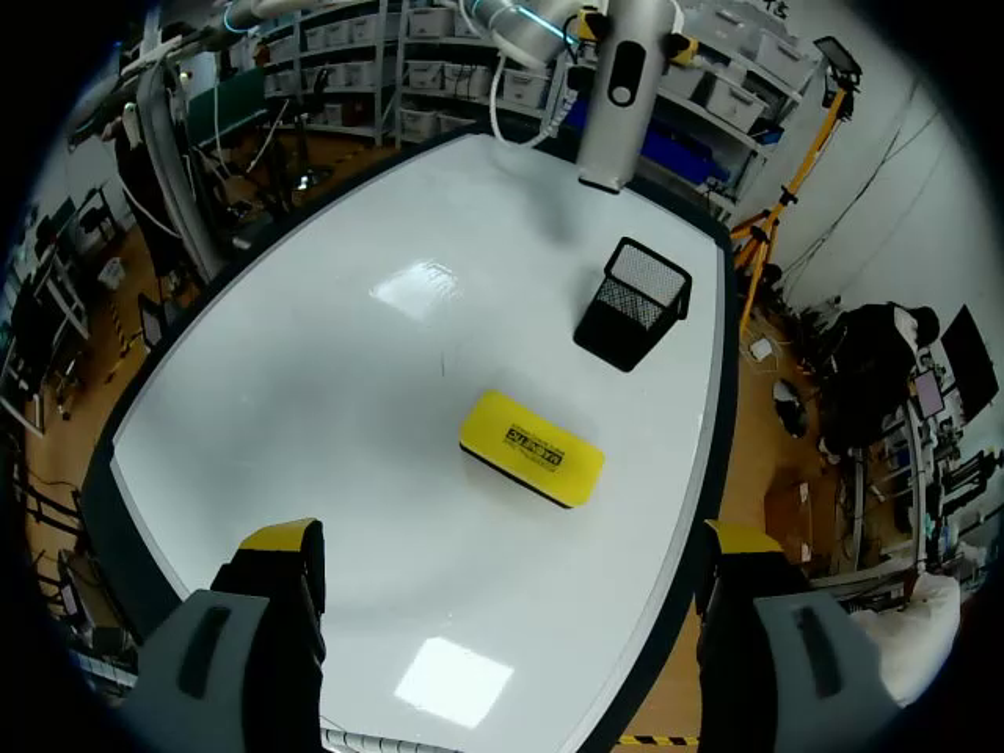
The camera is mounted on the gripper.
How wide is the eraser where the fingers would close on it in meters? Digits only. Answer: 0.051
